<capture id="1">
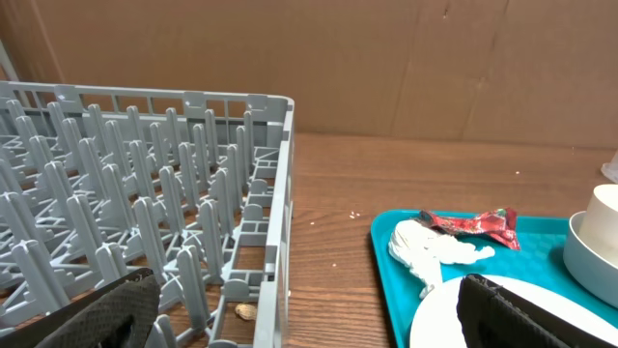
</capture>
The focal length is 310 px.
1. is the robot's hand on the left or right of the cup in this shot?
left
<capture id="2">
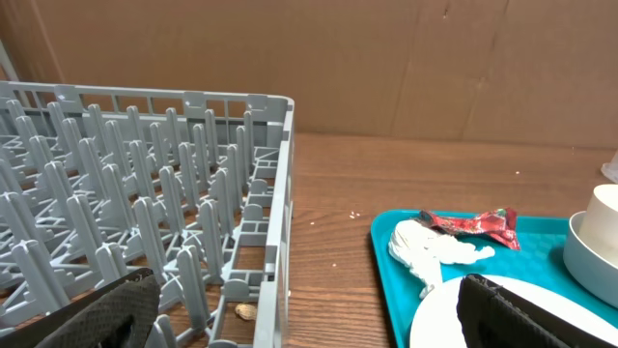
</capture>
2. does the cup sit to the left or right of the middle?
right
